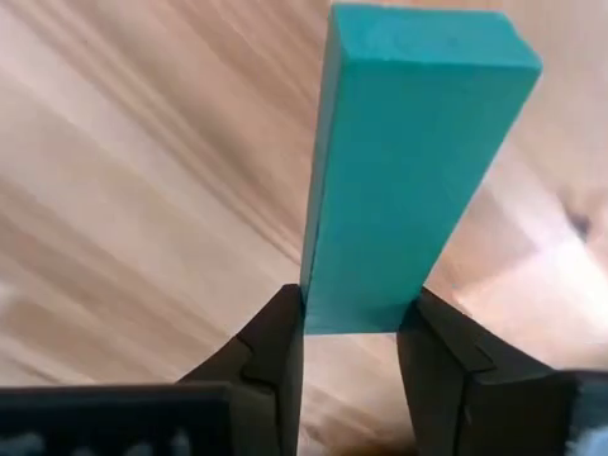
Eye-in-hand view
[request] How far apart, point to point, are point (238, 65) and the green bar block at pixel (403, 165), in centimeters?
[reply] approx 6.7 cm
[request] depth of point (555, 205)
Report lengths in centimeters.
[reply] That's 12.5 cm.
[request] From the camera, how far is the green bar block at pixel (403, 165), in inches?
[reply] That's 2.4 in.
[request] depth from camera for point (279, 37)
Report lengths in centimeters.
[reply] Close to 10.4 cm.
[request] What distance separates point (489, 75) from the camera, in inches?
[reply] The depth is 2.0 in.
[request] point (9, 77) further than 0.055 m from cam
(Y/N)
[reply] Y
